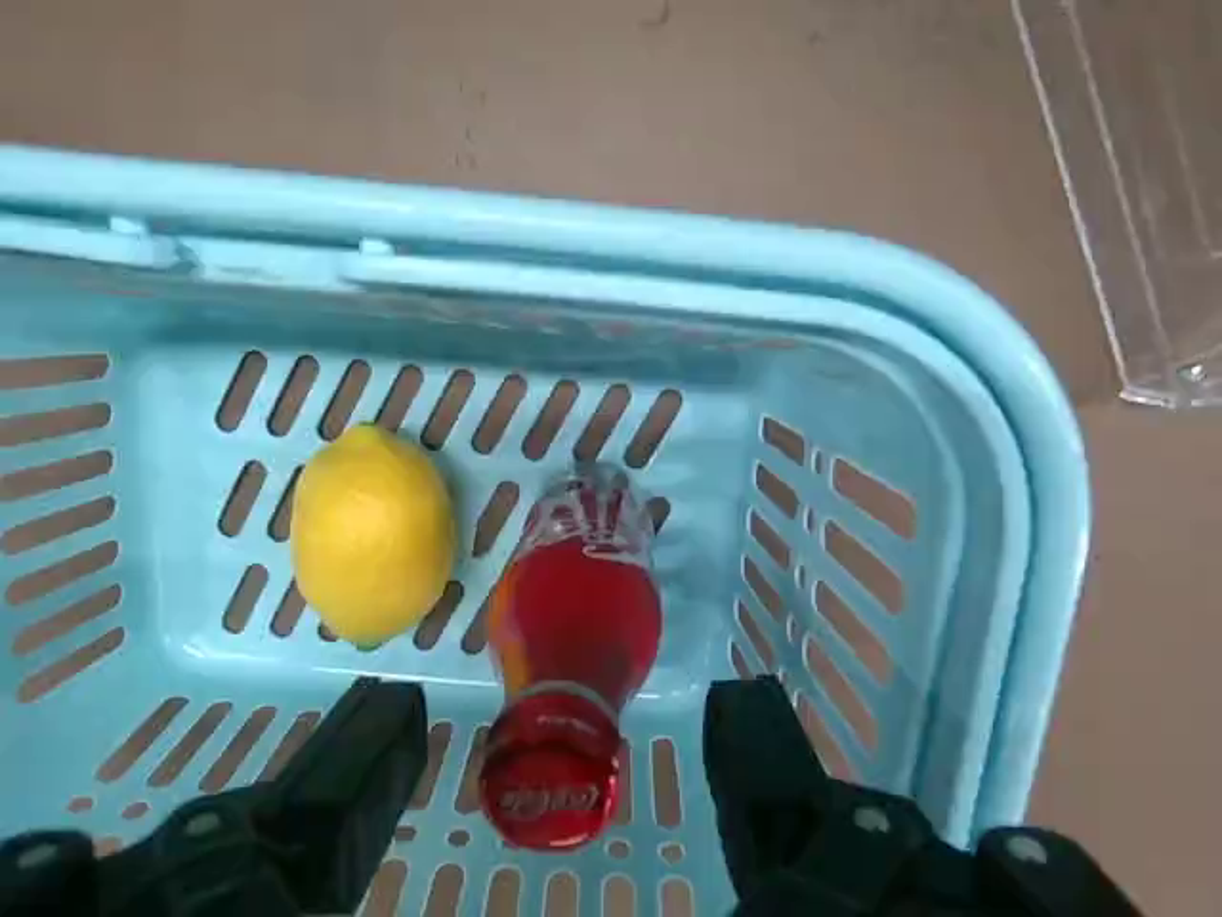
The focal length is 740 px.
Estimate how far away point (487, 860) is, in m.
0.254
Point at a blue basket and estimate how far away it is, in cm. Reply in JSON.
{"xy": [993, 459], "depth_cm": 14.0}
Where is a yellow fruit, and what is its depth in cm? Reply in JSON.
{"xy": [373, 532], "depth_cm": 26.4}
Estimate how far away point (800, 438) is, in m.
0.251
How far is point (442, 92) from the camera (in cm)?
28.6
